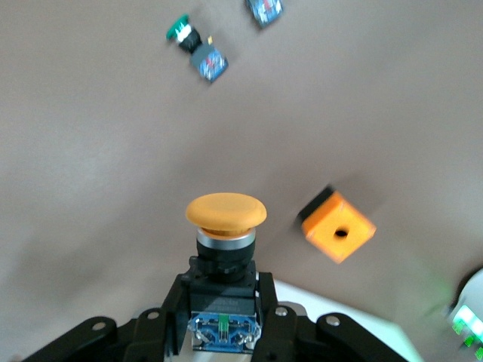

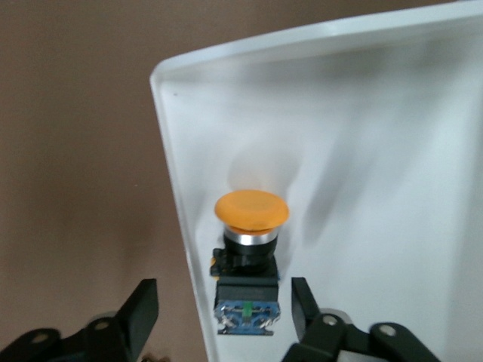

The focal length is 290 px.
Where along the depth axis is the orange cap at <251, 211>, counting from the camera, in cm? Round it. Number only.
15
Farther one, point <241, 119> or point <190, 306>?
point <190, 306>
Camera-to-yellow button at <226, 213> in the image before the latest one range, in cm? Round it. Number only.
14
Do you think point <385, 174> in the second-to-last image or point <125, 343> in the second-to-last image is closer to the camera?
point <125, 343> in the second-to-last image
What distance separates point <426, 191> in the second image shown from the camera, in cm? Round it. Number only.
18
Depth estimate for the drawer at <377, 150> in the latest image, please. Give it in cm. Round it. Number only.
17
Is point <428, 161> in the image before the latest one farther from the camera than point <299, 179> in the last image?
yep
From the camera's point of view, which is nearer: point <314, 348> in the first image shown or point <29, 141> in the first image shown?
point <314, 348> in the first image shown
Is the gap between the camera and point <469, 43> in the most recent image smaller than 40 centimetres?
yep
